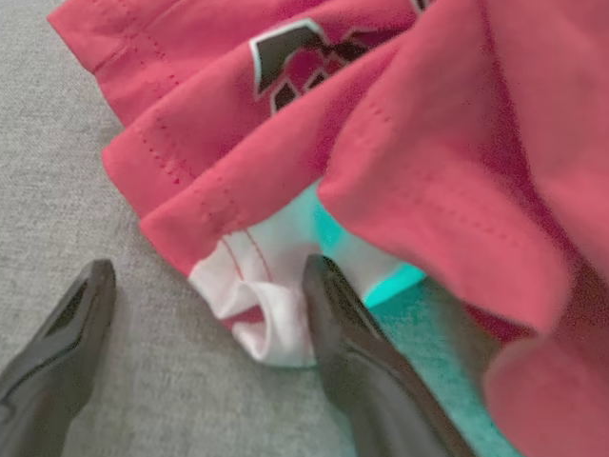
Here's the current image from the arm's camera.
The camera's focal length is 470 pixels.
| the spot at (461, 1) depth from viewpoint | 87 millimetres |
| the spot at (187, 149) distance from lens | 98 millimetres |
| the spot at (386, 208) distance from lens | 87 millimetres |
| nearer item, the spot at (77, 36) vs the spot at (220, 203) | the spot at (220, 203) |
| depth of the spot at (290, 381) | 91 millimetres |
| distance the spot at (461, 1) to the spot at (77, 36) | 88 millimetres |
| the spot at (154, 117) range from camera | 96 millimetres |
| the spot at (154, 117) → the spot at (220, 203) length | 25 millimetres |
